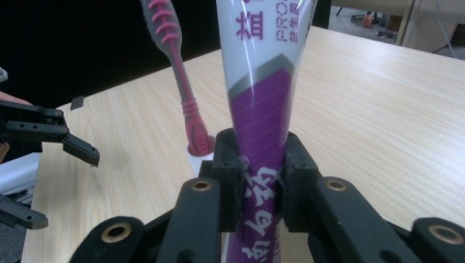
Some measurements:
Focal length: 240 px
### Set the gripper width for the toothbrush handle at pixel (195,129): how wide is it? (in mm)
about 11 mm

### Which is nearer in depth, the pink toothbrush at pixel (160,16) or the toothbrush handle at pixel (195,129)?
the pink toothbrush

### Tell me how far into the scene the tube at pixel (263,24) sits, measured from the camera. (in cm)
about 7.2 cm

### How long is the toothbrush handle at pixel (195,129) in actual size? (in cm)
about 2.8 cm

